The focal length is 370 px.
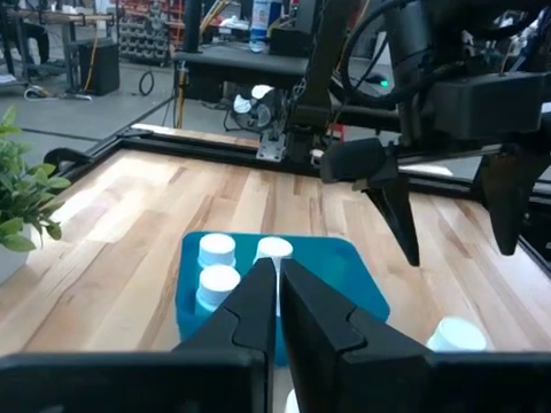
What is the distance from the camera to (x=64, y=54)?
349.6cm

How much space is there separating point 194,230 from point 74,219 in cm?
16.8

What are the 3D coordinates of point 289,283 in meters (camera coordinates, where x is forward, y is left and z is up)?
(0.088, -0.003, -0.018)

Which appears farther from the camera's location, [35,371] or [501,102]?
[501,102]

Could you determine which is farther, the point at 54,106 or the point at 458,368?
the point at 54,106

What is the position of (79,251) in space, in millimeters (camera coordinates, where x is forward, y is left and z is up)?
(436, 241, -56)

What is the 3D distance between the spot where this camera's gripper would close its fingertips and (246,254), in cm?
30.0

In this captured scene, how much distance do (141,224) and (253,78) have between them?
67.4 cm

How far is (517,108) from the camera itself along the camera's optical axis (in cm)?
22.5

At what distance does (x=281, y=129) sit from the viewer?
725 mm

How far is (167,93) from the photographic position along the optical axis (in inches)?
163.52

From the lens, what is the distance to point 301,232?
0.557 metres

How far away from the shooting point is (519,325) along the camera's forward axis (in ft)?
1.453

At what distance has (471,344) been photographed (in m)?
0.303

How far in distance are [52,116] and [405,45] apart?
3619 mm

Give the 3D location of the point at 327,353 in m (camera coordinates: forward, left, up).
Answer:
(0.064, -0.009, -0.025)

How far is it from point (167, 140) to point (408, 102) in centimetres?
61.1

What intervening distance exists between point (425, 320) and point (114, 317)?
1.097 ft

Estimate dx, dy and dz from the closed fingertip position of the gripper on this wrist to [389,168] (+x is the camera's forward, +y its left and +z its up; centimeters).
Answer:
(16.9, -8.2, 4.8)

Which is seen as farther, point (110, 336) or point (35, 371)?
point (110, 336)

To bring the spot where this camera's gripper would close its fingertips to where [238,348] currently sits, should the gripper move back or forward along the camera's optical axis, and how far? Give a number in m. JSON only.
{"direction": "back", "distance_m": 0.052}

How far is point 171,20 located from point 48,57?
1490mm

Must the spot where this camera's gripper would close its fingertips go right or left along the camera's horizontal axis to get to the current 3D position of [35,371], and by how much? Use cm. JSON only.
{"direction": "left", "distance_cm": 2.3}

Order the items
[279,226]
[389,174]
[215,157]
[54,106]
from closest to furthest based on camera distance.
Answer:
[389,174], [279,226], [215,157], [54,106]

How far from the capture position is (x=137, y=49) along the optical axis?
4.494 meters

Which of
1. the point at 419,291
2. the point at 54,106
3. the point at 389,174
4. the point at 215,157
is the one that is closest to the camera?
the point at 389,174

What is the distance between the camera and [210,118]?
3.487m
